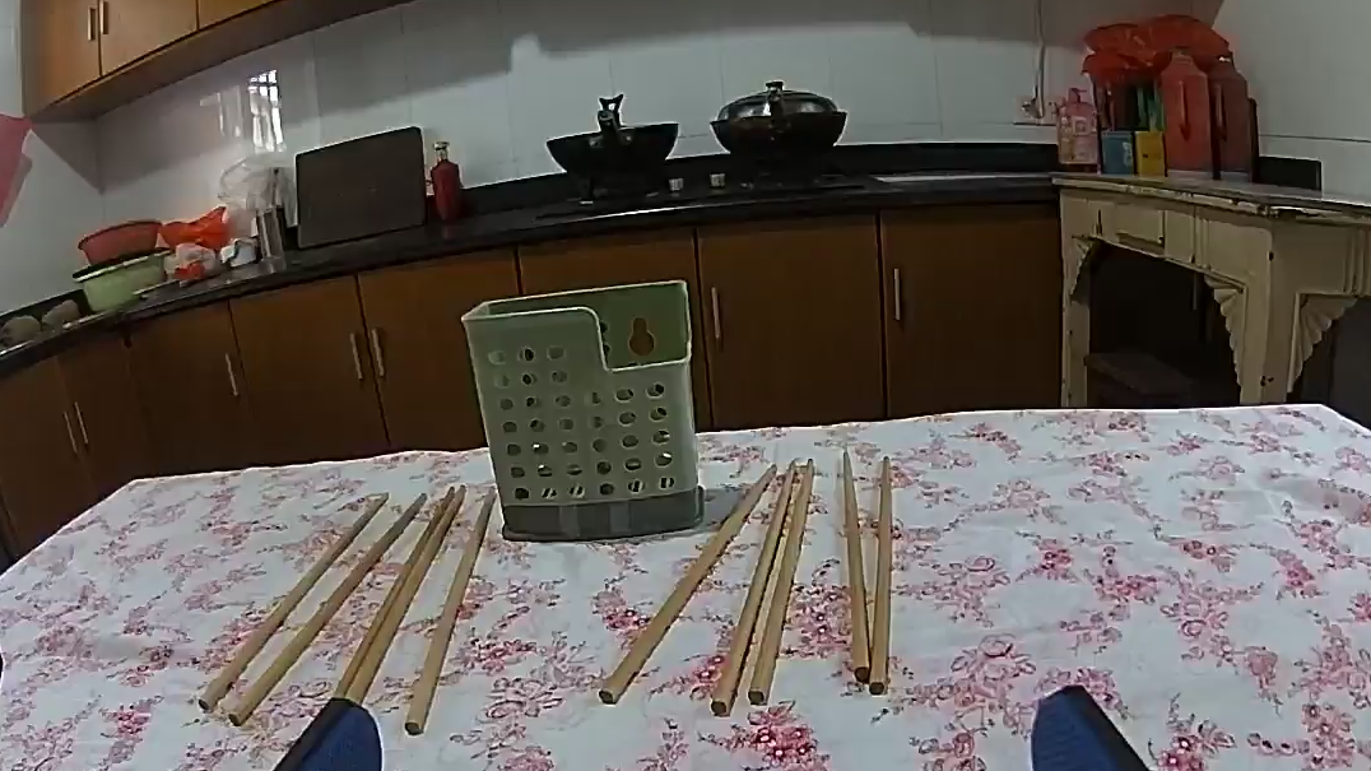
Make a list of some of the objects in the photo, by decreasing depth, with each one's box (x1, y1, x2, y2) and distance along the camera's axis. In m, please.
1. red plastic bag: [161, 205, 231, 251]; 2.030 m
2. red bottle: [429, 141, 465, 224]; 2.023 m
3. red plastic bag: [1084, 23, 1167, 76]; 1.715 m
4. black wok: [547, 96, 679, 187]; 1.679 m
5. red plastic bag: [1140, 14, 1231, 70]; 1.663 m
6. red bottle: [1208, 55, 1255, 180]; 1.583 m
7. red bottle: [1158, 48, 1216, 178]; 1.551 m
8. green plastic basket: [464, 282, 703, 540]; 0.456 m
9. wooden chopstick: [338, 486, 464, 705]; 0.360 m

